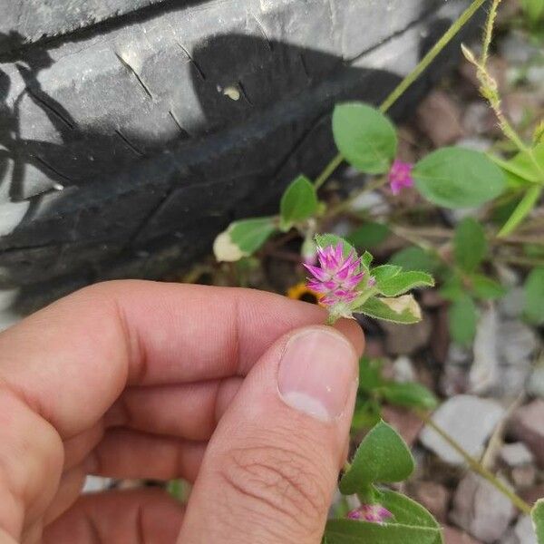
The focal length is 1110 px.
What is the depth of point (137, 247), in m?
0.344
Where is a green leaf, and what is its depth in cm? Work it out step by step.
Location: (458, 178)
Endpoints: (412, 174), (505, 181)
Span in pixels = sqrt((505 - 412)^2 + (181 - 174)^2) = 93 px
Actual span ≈ 2.5 cm
Depth = focal length * actual span / span in pixels = 1110 * 2.5 / 93 = 29.8 cm
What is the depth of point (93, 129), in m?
0.276
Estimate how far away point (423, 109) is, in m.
0.401
